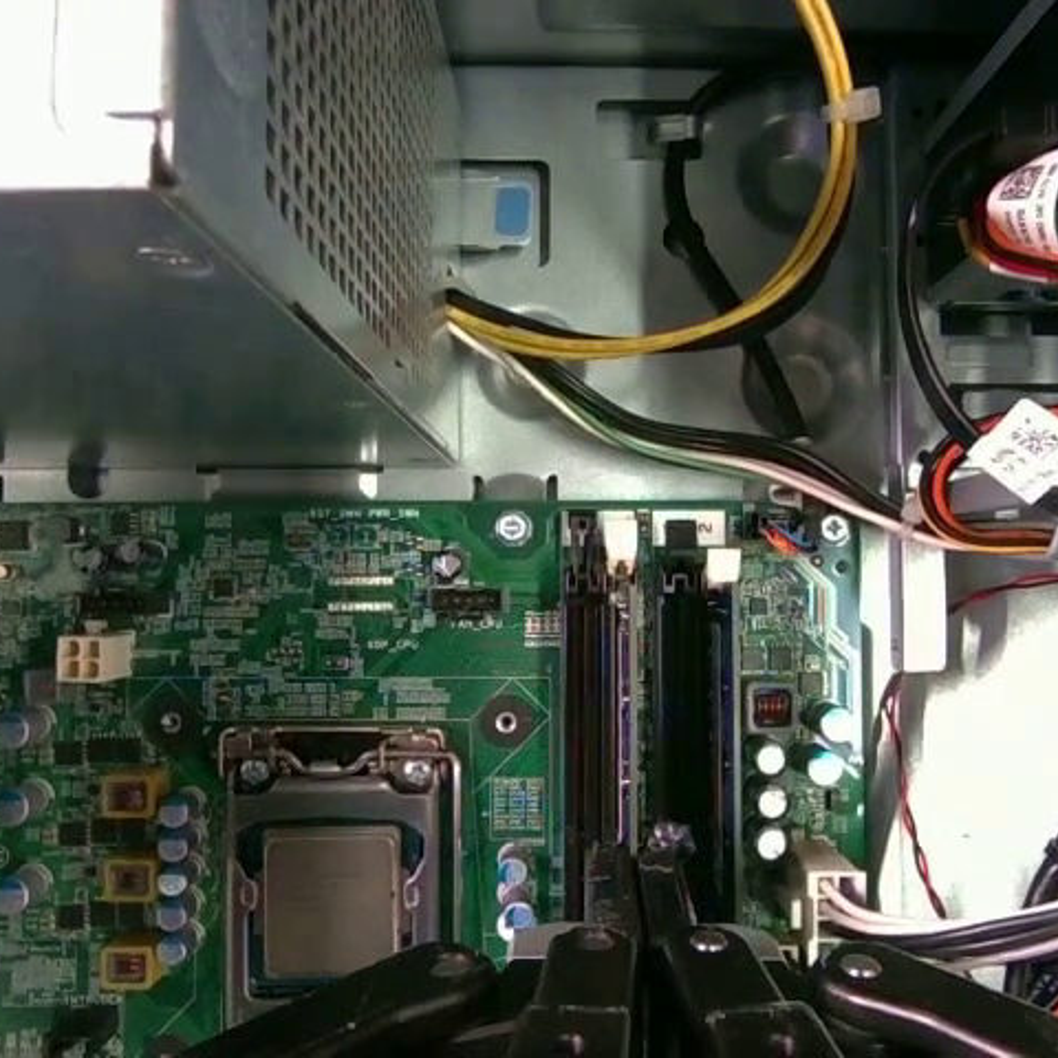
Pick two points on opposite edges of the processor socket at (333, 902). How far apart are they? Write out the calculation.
Actual span ≈ 3.0 cm
Edge pixels: (260, 905), (399, 900)
Apparent span = √((399 - 260)² + (905 - 900)²) = 139 px
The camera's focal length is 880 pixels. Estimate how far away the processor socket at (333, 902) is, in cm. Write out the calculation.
Distance from the camera = focal length · actual span / apparent span = 880 · 3.0 / 139 = 19.0 cm
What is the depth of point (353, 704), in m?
0.196
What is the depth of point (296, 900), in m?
0.188
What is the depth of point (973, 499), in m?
0.172
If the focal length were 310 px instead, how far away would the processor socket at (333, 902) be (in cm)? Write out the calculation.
Distance from the camera = focal length · actual span / apparent span = 310 · 3.0 / 139 = 6.7 cm
